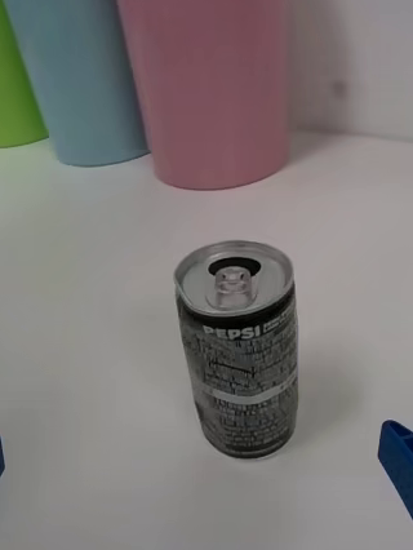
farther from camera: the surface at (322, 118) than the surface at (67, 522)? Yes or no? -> Yes
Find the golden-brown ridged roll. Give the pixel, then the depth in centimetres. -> The camera can't see the golden-brown ridged roll from here.
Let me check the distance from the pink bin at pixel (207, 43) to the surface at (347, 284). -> 23.3 centimetres
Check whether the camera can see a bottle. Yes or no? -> No
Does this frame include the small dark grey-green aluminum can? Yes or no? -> Yes
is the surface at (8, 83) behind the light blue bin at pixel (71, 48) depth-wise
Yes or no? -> Yes
